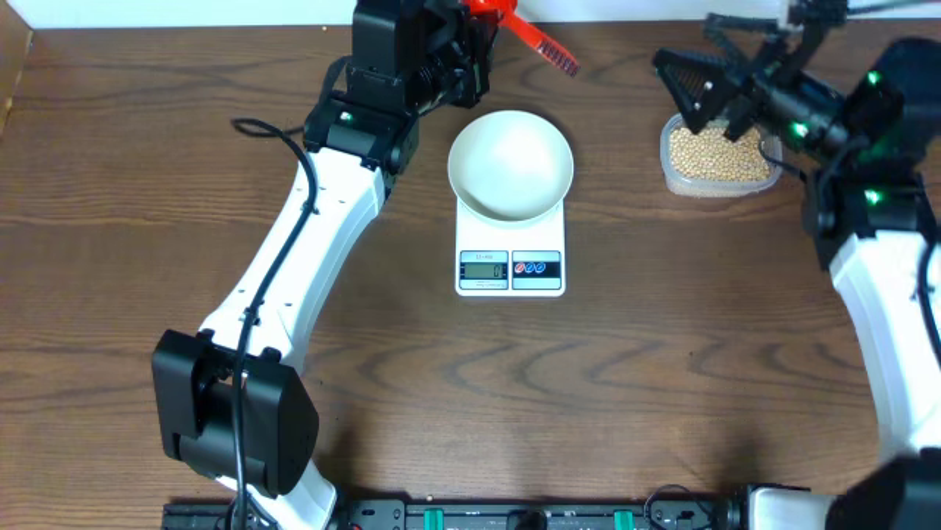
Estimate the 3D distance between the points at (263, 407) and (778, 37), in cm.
55.1
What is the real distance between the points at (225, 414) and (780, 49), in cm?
57.7
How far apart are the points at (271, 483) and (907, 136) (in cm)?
52.0
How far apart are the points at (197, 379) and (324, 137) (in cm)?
20.5
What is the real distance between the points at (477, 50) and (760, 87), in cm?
26.2
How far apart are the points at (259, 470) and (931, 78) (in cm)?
55.0
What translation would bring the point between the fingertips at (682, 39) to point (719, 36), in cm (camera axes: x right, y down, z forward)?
4.4, -1.1, 2.5
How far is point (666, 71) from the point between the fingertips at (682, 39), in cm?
5.7
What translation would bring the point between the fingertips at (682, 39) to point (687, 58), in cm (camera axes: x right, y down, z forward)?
-1.3, 3.4, -5.3
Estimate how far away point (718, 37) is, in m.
0.657
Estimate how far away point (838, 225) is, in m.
0.525
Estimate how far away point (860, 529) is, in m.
0.441
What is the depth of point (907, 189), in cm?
53.1
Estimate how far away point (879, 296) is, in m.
0.479
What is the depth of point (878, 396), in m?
0.473
